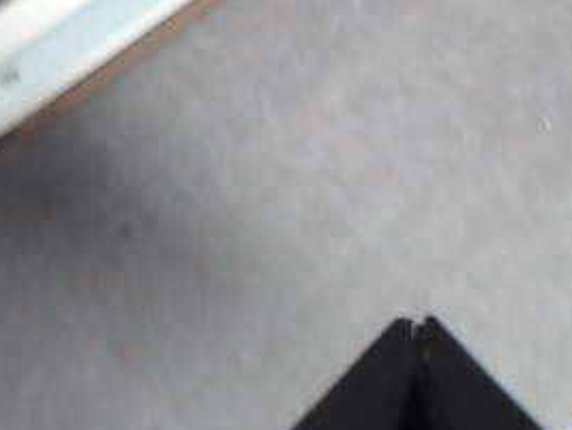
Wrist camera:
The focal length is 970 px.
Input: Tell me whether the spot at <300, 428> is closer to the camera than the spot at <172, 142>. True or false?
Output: True.
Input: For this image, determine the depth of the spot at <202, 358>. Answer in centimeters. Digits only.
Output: 38.6
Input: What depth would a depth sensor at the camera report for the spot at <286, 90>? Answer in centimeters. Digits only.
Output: 42.4
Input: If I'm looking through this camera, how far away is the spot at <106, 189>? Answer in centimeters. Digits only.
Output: 40.9
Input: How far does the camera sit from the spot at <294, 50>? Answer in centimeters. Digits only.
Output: 43.0
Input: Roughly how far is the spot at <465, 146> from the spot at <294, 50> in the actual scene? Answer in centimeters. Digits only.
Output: 8.7
